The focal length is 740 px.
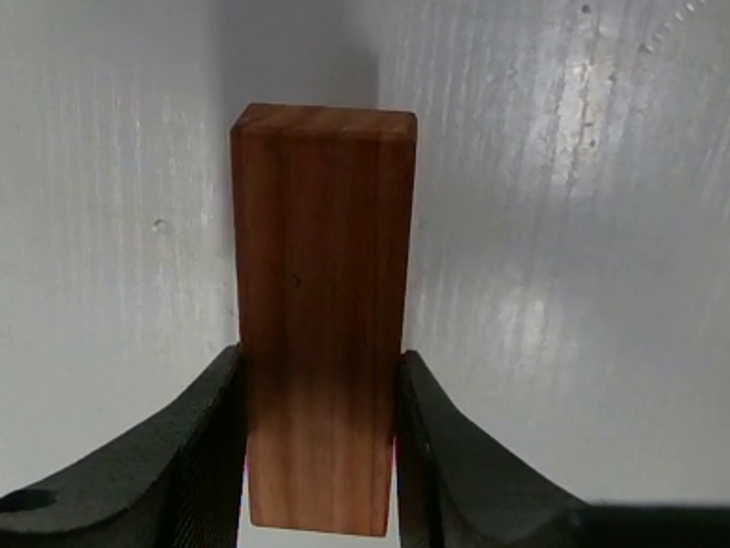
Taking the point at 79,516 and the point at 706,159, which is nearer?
the point at 79,516

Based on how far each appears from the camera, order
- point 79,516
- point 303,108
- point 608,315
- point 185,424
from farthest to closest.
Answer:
point 608,315, point 303,108, point 185,424, point 79,516

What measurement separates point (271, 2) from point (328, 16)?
11mm

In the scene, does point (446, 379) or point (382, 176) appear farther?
point (446, 379)

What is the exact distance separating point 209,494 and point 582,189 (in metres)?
0.098

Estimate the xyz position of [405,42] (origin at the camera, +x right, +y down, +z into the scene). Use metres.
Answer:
(0.008, -0.044, 0.139)

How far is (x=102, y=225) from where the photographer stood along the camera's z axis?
15.9 centimetres

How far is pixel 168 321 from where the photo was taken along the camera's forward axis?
17.0 centimetres

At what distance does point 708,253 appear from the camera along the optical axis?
0.528 ft

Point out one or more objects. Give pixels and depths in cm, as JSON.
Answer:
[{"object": "reddish-brown wood bar", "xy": [322, 309], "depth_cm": 13.0}]

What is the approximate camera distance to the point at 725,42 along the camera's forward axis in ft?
0.456

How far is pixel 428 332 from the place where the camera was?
17.1cm

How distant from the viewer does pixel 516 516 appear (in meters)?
0.071

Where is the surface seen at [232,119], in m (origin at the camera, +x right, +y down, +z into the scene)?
(-0.027, -0.031, 0.147)

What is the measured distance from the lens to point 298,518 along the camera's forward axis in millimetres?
155

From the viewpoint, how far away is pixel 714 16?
13.7 cm

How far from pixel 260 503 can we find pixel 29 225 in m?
0.078

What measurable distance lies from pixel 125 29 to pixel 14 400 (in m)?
0.099
